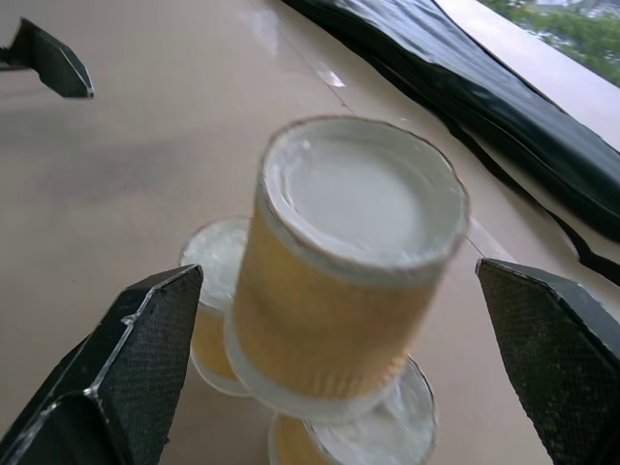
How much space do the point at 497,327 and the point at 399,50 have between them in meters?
0.40

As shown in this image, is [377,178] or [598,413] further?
[377,178]

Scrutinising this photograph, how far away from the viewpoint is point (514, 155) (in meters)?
0.36

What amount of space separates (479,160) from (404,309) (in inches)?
12.83

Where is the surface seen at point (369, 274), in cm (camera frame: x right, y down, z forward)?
(1.3, 0.8, 7.6)

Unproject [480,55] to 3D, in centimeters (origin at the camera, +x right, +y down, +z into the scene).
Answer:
(22.0, -22.2, 47.4)

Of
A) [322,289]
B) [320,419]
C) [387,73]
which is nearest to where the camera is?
[322,289]

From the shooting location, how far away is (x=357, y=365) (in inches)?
4.01

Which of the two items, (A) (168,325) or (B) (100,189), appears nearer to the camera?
(A) (168,325)

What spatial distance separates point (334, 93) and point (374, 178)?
35.2cm

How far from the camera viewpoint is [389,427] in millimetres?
130

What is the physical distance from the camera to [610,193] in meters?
0.32

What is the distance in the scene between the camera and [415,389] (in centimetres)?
14.0

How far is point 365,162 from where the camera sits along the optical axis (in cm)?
9.6

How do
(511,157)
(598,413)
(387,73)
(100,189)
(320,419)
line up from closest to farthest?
(598,413) → (320,419) → (100,189) → (511,157) → (387,73)

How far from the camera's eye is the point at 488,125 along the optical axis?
37.0 cm

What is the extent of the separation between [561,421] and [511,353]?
0.02m

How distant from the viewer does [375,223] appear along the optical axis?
8.2 cm

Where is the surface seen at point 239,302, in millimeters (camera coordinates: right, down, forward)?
(-18, 19, 105)

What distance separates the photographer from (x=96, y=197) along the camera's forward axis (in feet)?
0.95

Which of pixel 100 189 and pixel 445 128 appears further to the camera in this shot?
pixel 445 128

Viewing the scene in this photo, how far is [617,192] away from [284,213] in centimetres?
36.1

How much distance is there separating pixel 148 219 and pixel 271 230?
22.7 centimetres
